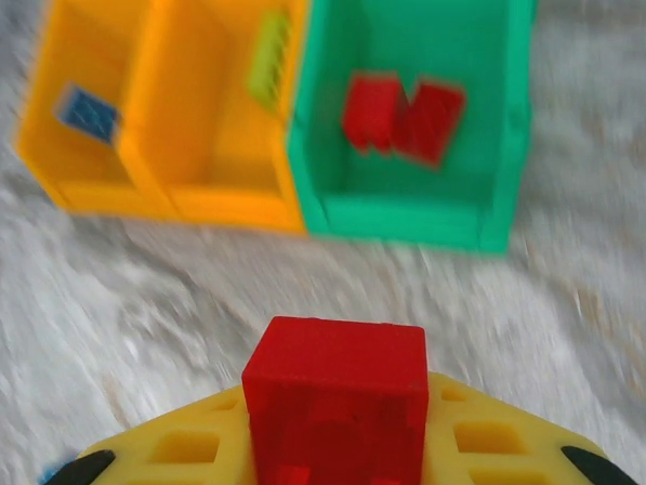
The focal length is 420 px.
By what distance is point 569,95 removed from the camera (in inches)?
10.16

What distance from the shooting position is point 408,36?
30.1 cm

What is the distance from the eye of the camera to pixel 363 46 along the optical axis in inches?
11.94

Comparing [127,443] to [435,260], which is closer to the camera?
[127,443]

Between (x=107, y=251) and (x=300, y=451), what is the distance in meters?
0.37

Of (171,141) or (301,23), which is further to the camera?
(171,141)

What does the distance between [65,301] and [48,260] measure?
1.98 inches

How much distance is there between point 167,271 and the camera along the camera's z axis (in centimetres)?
35.4

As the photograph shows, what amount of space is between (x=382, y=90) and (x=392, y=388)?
23.7cm

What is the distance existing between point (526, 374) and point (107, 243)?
354 mm

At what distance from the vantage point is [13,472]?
0.38 metres

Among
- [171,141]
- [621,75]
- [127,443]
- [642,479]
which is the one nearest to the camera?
[127,443]

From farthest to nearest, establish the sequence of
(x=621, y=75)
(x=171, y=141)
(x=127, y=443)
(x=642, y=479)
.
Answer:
(x=171, y=141) > (x=621, y=75) > (x=642, y=479) > (x=127, y=443)

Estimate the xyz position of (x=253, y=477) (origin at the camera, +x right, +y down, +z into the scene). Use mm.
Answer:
(-11, 37, 66)

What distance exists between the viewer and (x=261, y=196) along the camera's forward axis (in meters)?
0.28

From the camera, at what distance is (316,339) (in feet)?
0.25

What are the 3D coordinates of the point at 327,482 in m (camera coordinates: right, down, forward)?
(0.001, 0.042, 0.074)

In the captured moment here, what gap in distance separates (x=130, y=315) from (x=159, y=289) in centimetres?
3.7

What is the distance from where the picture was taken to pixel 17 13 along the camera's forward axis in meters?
0.55

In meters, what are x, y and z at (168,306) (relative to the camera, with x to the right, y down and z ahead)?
(-0.127, 0.053, 0.348)

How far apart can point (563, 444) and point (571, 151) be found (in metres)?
0.24

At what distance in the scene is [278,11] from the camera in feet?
1.04

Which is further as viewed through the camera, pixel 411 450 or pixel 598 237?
pixel 598 237
